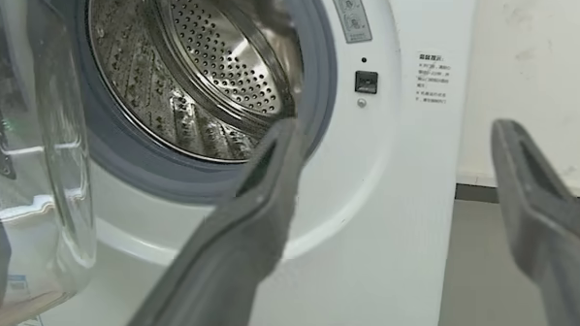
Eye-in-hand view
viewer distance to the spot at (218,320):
7.9 centimetres.
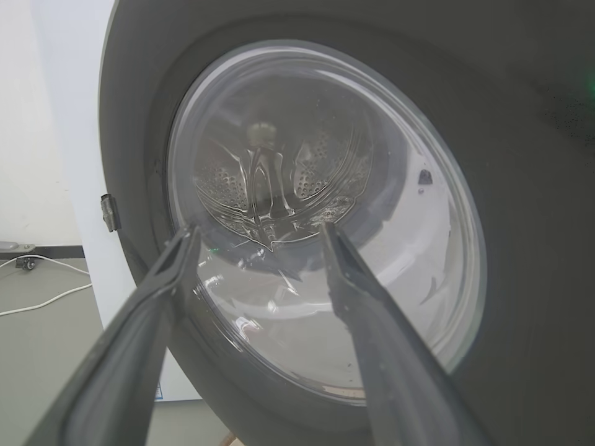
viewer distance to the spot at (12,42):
69.6 centimetres.
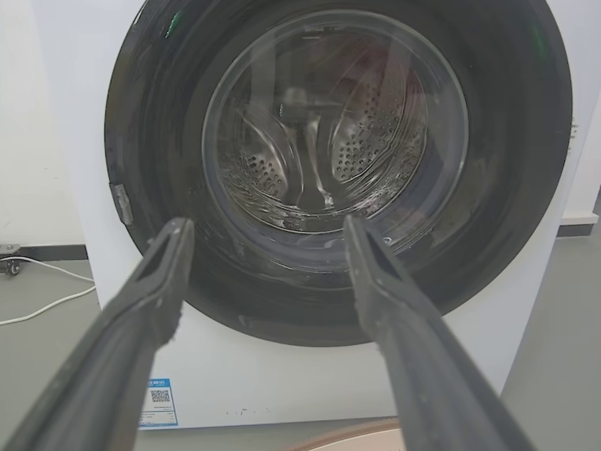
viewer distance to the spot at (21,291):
98.3 centimetres.
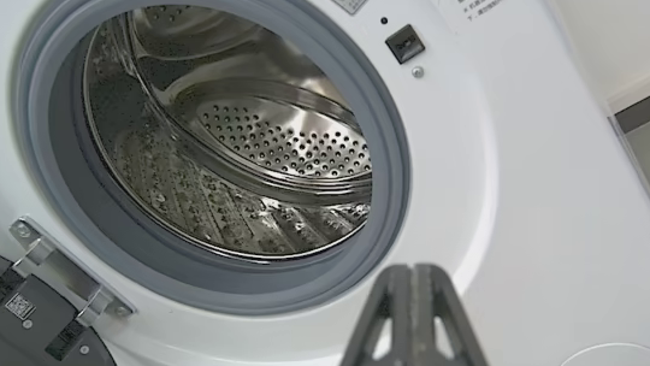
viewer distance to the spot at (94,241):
60.9 centimetres.
